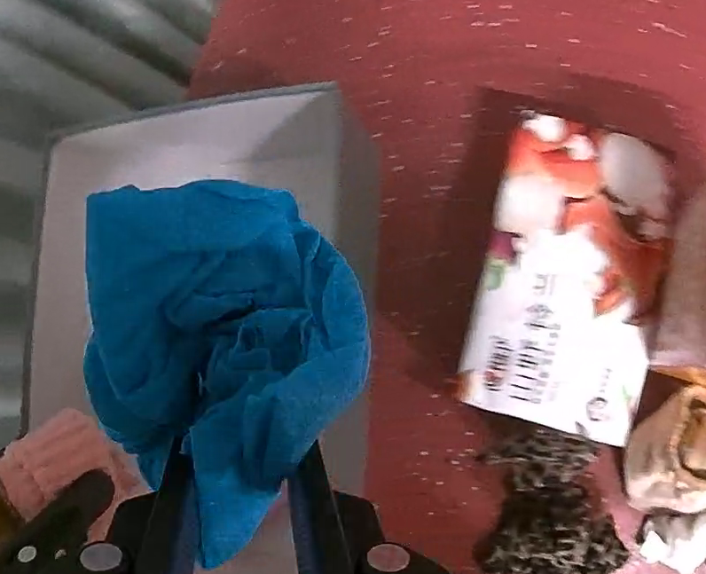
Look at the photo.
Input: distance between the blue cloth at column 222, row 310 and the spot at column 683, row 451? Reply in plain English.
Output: The vector from the blue cloth at column 222, row 310 to the spot at column 683, row 451 has a length of 23.5 cm.
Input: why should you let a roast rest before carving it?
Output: resting helps the meat hold on to its juices when you cut it.
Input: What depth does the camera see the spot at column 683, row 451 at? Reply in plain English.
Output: The spot at column 683, row 451 appears at a camera distance of 22.6 cm.
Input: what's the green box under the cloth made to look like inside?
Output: the box isn't green, it's whitish inside with grey edges.
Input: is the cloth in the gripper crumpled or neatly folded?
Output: crumpled up
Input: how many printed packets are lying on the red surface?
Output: there's one printed packet.
